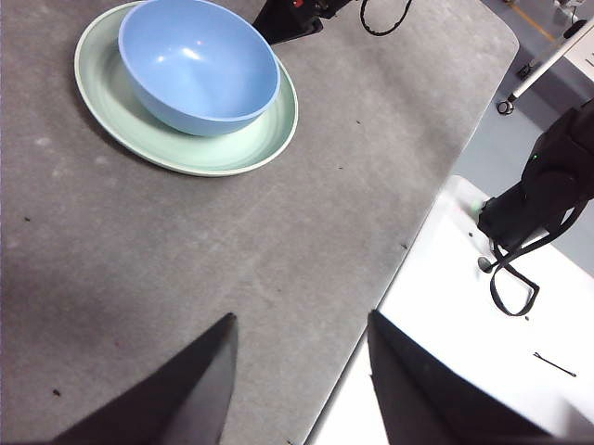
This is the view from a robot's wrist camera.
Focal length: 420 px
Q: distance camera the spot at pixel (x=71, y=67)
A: It's 37.2cm away.
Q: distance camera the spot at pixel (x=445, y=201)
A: It's 49.2cm away.
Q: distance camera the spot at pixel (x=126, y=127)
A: It's 35.4cm away.
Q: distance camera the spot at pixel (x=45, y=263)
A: It's 28.9cm away.
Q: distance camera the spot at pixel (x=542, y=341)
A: It's 45.0cm away.
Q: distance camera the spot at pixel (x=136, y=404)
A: It's 7.6cm away.
